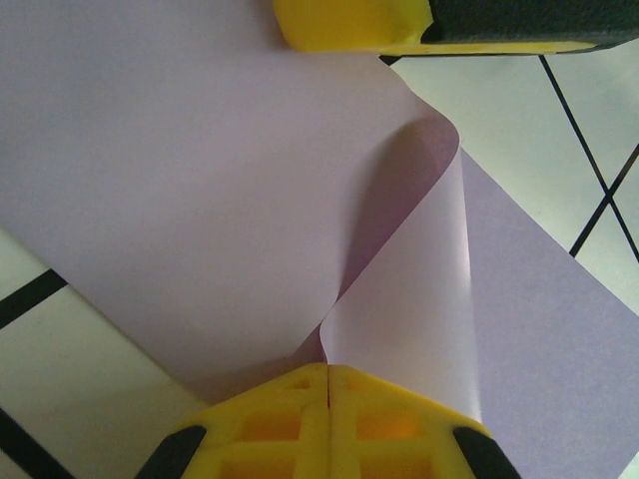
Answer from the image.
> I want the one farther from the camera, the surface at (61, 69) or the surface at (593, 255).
The surface at (593, 255).
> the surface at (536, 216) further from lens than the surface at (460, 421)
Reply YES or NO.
YES.
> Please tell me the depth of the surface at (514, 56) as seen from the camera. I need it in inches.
5.9 inches.
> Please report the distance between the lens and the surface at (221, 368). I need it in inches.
3.3 inches.
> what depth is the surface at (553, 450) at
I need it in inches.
5.3 inches.
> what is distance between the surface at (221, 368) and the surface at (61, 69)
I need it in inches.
2.7 inches.
